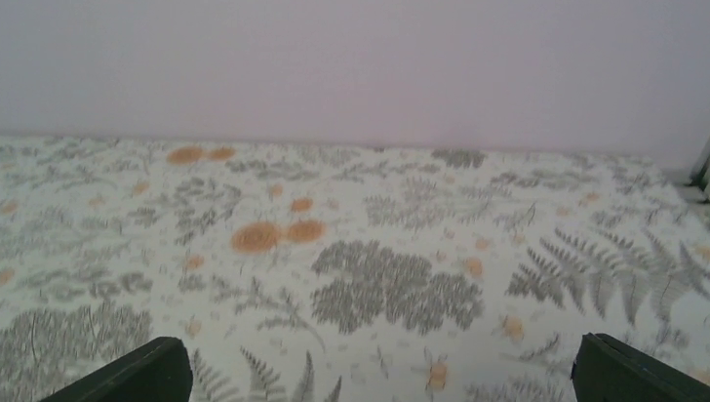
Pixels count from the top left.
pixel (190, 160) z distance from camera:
467 millimetres.
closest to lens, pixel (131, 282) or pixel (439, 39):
Pixel (131, 282).
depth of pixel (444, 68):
405 millimetres.
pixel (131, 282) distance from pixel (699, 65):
518 millimetres.
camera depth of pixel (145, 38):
433 millimetres.
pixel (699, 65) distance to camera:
363 millimetres.
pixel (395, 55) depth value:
404 millimetres.
